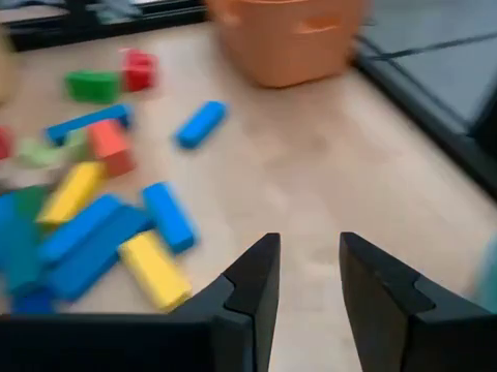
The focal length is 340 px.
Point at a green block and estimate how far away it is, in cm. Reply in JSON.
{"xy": [92, 87], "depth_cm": 42.2}
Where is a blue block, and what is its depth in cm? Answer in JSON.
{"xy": [203, 123], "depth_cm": 38.8}
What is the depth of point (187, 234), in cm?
29.0
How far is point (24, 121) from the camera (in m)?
0.414
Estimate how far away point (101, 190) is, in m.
0.340
